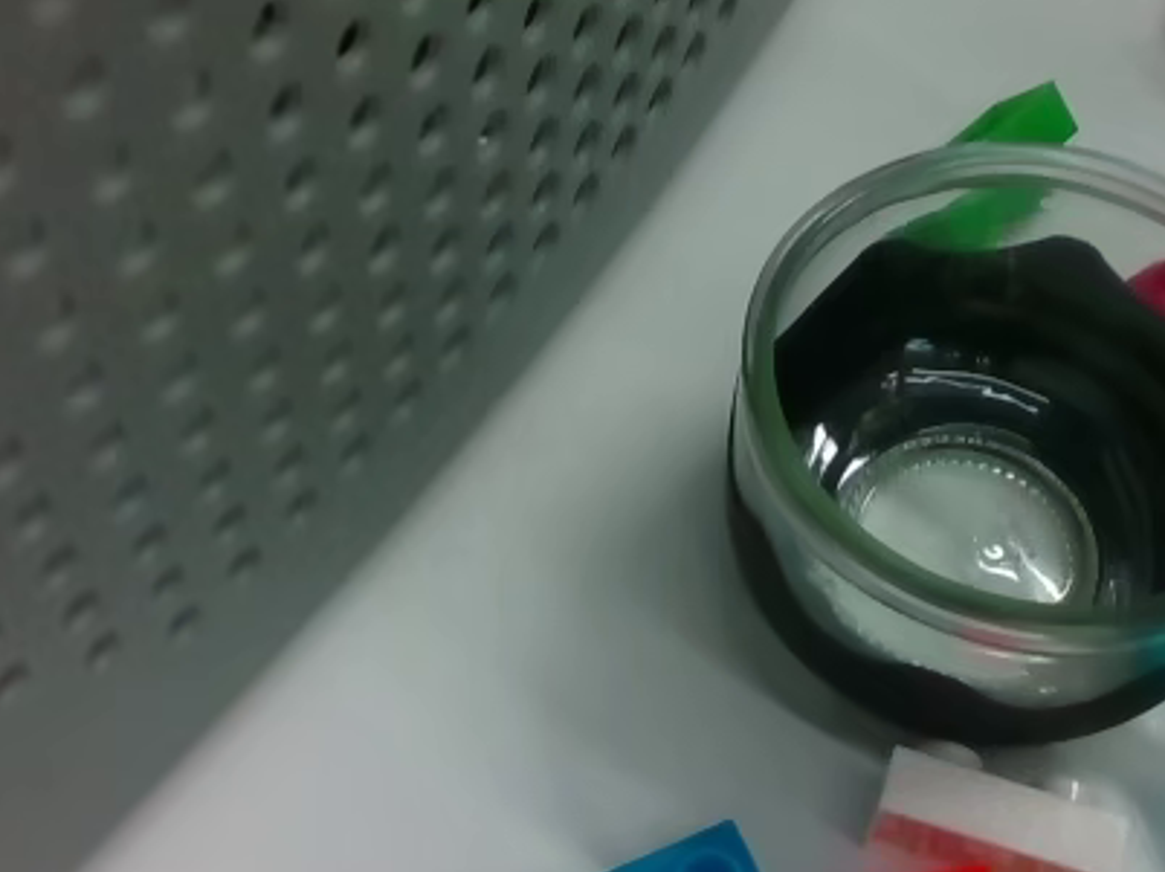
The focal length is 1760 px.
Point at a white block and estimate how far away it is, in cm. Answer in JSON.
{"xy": [951, 812], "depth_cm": 22.9}
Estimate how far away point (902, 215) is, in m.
0.244
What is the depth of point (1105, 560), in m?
0.257
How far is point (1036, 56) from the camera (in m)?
0.308
